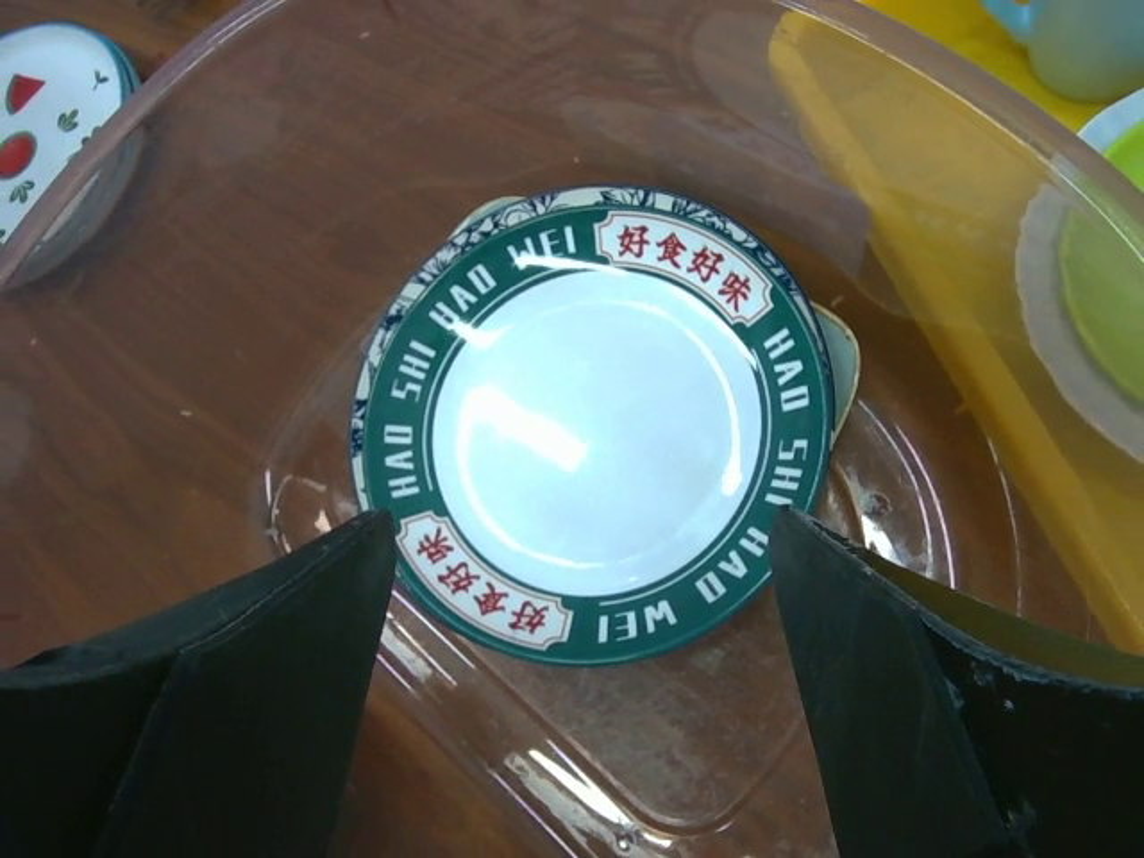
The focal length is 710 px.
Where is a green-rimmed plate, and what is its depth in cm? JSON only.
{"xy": [594, 406], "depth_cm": 31.4}
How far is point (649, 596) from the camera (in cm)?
28.0
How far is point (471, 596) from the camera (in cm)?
29.1
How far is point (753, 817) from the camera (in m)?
0.30
